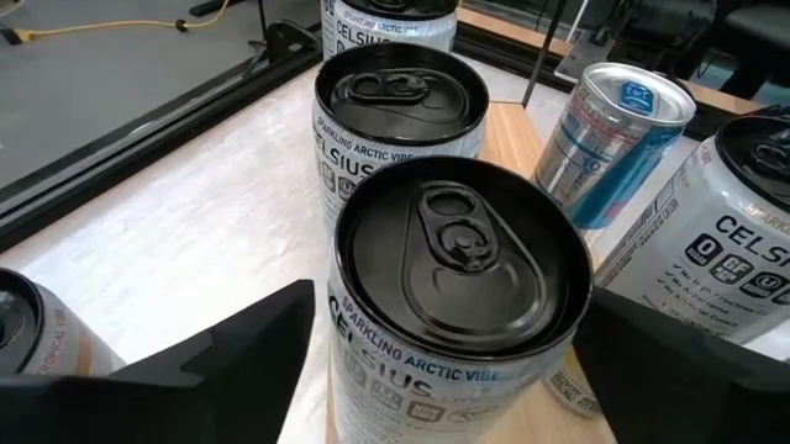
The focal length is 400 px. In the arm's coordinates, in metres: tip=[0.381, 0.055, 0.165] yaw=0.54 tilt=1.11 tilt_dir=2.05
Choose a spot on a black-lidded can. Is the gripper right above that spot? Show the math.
Black-lidded can: at (459, 286)
Going straight down, the gripper lands at: (435, 295)
Error right in the picture ≈ -0.001 m
Error up in the picture ≈ -0.016 m (measured in the arm's xy plane; from this camera angle, the point appears above the landing spot)
Picture right, in the arm's axes = (cos(yaw), sin(yaw)) = (cos(0.54), sin(0.54)) = (0.858, 0.514)
Picture up, in the arm's axes = (-sin(yaw), cos(yaw)) = (-0.514, 0.858)
Move = error right × picture right + error up × picture up = -0.001 × (0.858, 0.514) + (-0.016) × (-0.514, 0.858) = (0.007, -0.014) m
New position = tip + move = (0.381, 0.055) + (0.007, -0.014) = (0.388, 0.041) m
Distance to move = √(0.007² + (-0.014)²) = 0.016 m
Lined up (within 0.02 m)? 0.016 < 0.02, so yes
